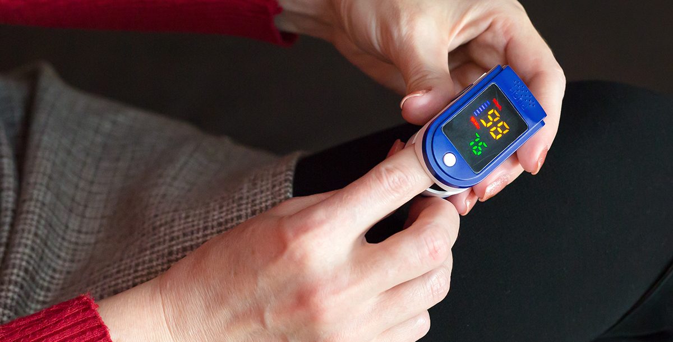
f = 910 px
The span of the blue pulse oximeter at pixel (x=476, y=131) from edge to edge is 3.4 cm.
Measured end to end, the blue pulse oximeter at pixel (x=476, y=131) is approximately 6.3 cm.
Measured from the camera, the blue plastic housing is 38.5 cm away.
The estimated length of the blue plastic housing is 5.5 cm.
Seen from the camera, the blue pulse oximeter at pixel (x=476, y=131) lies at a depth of 39.2 cm.
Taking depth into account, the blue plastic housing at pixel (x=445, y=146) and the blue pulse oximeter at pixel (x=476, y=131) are 1.7 cm apart.
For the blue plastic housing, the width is 3.4 cm.
